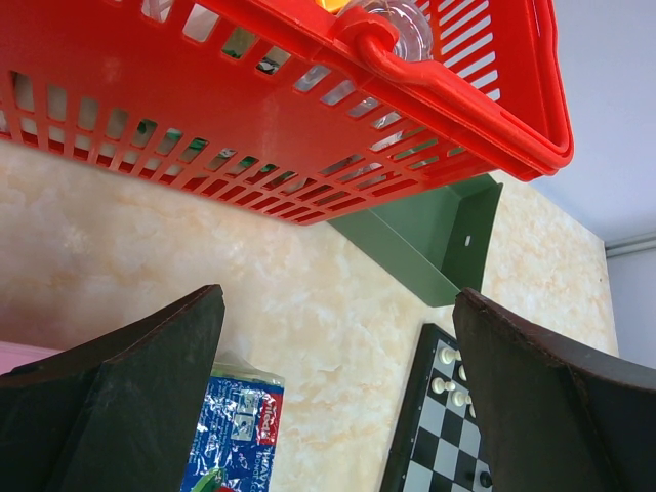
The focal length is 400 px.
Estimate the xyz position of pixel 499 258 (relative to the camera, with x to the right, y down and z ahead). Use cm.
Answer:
(24.6, 1.8, 59.0)

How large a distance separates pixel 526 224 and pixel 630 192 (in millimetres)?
215

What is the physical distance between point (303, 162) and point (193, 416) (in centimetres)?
17.3

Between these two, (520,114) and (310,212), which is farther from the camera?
(310,212)

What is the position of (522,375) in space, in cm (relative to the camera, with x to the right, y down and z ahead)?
(4.4, 3.0, 9.3)

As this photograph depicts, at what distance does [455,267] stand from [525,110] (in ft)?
0.89

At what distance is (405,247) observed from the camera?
1.301ft

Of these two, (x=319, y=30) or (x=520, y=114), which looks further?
(x=520, y=114)

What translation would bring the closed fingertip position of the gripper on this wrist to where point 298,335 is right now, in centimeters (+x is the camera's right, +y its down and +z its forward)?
(-3.2, 6.2, 21.7)

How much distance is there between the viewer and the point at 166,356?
0.333 ft

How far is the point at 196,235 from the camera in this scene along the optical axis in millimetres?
333

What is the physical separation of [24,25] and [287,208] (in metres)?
0.20

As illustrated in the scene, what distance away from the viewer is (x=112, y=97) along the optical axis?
0.20 metres

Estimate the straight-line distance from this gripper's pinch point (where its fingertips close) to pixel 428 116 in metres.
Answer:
0.09

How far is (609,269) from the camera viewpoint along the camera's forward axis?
2.838ft

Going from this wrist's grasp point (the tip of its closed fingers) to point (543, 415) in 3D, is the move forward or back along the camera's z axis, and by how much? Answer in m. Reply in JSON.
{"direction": "back", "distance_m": 0.066}

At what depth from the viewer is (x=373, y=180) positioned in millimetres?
278

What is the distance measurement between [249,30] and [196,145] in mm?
127

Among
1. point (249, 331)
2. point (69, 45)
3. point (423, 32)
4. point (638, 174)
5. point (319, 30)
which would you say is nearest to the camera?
point (319, 30)

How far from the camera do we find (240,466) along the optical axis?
0.774 feet

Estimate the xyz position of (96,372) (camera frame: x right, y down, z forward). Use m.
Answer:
(-0.044, 0.023, 0.073)

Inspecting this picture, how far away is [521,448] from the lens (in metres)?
0.09

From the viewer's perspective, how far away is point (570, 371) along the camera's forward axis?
0.07 m

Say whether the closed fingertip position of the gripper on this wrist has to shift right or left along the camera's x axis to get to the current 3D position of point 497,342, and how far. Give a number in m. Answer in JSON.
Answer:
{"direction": "right", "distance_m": 0.043}

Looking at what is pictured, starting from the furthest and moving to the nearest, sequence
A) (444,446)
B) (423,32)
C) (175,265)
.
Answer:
(444,446) > (175,265) > (423,32)

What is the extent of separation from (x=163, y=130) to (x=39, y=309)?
14.6 cm

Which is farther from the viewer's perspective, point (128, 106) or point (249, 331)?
point (249, 331)
